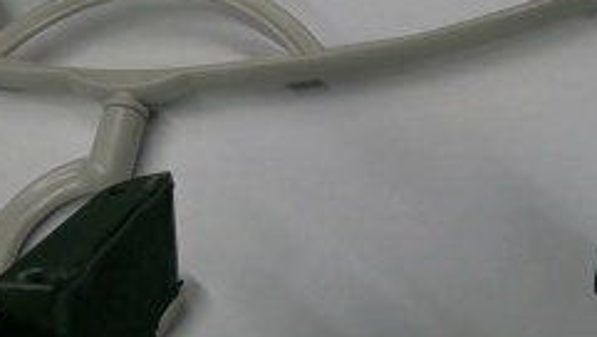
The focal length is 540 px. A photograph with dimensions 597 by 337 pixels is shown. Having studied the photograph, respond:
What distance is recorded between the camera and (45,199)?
0.168m

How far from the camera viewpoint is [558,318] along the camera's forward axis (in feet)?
0.427

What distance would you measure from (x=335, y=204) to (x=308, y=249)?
0.051ft

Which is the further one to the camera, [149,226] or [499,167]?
[499,167]

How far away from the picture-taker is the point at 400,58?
0.580 feet

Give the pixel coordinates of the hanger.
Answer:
(429,43)

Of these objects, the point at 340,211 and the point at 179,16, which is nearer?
the point at 340,211

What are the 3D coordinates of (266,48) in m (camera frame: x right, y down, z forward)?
(-0.011, -0.043, 0.192)

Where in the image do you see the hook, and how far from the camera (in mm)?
[38,204], 167 mm

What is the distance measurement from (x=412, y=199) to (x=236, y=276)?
0.054 meters

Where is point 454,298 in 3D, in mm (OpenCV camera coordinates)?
(40, 33, 137)

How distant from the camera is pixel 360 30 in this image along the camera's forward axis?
0.191 m

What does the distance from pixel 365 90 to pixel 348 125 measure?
1.5cm

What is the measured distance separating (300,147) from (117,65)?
0.078m

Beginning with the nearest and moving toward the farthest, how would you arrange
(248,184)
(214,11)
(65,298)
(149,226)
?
1. (65,298)
2. (149,226)
3. (248,184)
4. (214,11)

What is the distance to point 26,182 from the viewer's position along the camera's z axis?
175mm

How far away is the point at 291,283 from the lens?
0.145 metres

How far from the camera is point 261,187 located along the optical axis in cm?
16.2

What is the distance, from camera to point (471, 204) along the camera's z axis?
0.492 ft
